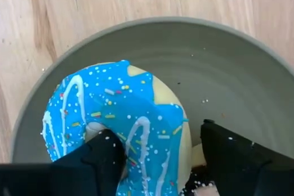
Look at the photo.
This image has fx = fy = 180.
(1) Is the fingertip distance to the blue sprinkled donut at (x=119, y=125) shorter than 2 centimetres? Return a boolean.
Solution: False
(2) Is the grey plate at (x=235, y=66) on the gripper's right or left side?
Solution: right
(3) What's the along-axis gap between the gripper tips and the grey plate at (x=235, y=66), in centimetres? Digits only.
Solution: 2
